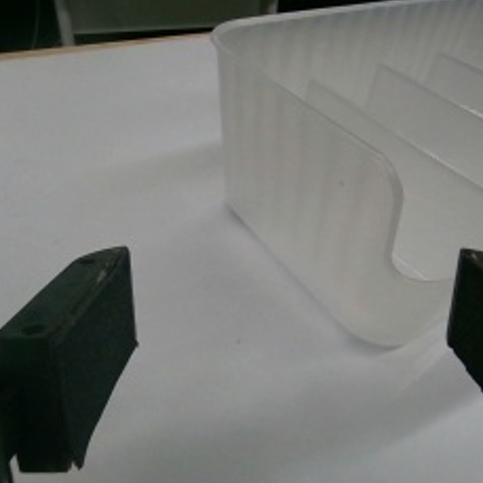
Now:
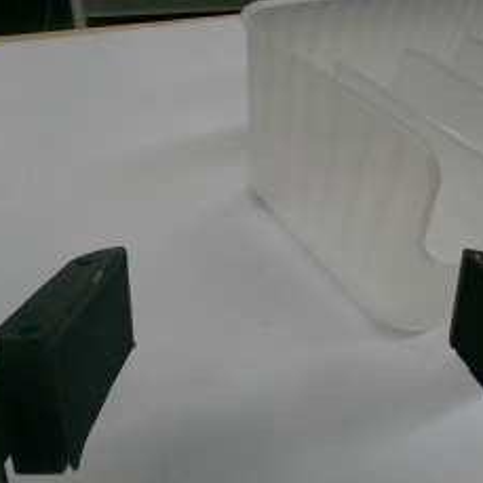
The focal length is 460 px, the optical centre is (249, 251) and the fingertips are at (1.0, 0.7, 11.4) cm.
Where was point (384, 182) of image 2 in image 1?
[351, 199]
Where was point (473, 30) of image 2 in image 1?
[445, 47]
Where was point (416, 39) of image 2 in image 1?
[389, 56]
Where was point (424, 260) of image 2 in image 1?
[393, 276]
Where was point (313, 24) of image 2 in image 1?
[284, 43]
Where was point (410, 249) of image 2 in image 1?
[379, 265]
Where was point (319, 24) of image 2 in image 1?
[291, 42]
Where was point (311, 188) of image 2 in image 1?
[284, 205]
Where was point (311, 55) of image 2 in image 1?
[283, 74]
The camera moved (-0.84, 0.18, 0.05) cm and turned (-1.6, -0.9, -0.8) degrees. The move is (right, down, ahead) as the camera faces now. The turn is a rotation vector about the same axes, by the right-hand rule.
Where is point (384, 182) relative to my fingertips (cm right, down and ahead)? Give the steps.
Match in image 1: (351, 199)
Lens distortion: small
With the camera's turn undone = (351, 199) rotated by (1.6, 0.9, 0.8) degrees = (360, 187)
Parallax in x = 360 − 384 = -24 px
Pixels from centre = 360 − 249 = 111 px
Depth = (focal length × move right − pixels from centre × move ahead) ÷ parallax = (460 × (-0.84) − 111 × 0.05) ÷ (-24) = (-386.4 − 5.55) ÷ (-24) = -391.95 ÷ (-24) = 16.3 cm
Right of the camera = (x − centre x) × depth ÷ focal length = (384 − 249) × 16.3 ÷ 460 = 4.8 cm
Down from the camera = (y − centre y) × depth ÷ focal length = (182 − 251) × 16.3 ÷ 460 = -2.4 cm
Offset = (right, down, depth) − fingertips = (4.8, -2.4, 16.3) − (1.0, 0.7, 11.4) = (3.8, -3.1, 4.9) cm
Would the fingertips close on that exact spot? no
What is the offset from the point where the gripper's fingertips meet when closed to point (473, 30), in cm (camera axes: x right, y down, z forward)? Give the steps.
Match in image 1: (445, 47)
Lens distortion: small
With the camera's turn undone = (445, 47) rotated by (1.6, 0.9, 0.8) degrees = (459, 33)
Parallax in x = 459 − 473 = -14 px
Pixels from centre = 459 − 249 = 210 px
Depth = (focal length × move right − pixels from centre × move ahead) ÷ parallax = (460 × (-0.84) − 210 × 0.05) ÷ (-14) = (-386.4 − 10.5) ÷ (-14) = -396.9 ÷ (-14) = 28.3 cm
Right of the camera ≈ 14.0 cm
Down from the camera ≈ -13.8 cm
Offset = (right, down, depth) − fingertips = (14.0, -13.8, 28.3) − (1.0, 0.7, 11.4) = (13.0, -14.5, 16.9) cm
Would the fingertips close on that exact spot? no
